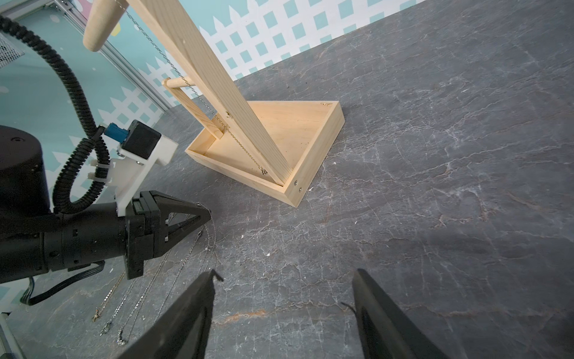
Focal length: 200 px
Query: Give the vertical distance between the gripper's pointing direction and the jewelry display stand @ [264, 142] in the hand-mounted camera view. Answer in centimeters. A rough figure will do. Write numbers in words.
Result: Two centimetres up.
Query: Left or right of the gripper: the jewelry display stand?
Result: Left.
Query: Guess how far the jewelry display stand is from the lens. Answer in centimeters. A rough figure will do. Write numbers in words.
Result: Twenty-one centimetres.
